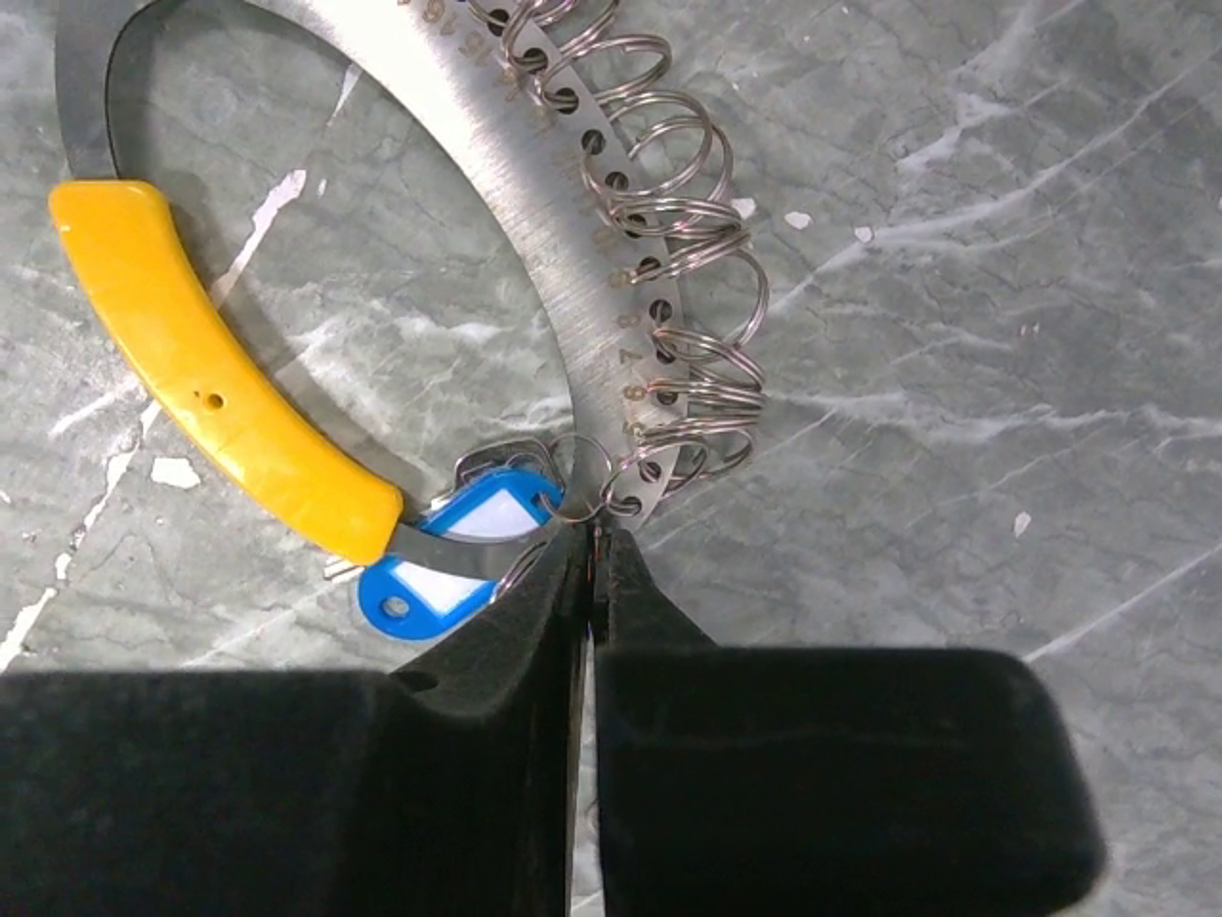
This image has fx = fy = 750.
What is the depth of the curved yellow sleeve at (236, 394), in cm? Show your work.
Physical span ≈ 8.3 cm
Edges: (68, 183), (371, 563)
Span in the image = √((371 - 68)² + (563 - 183)²) = 486 px
Distance = focal length · physical span / span in the image = 750 · 8.3 / 486 = 12.8 cm
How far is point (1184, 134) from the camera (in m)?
0.144
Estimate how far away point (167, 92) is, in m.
0.127
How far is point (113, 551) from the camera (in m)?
0.150
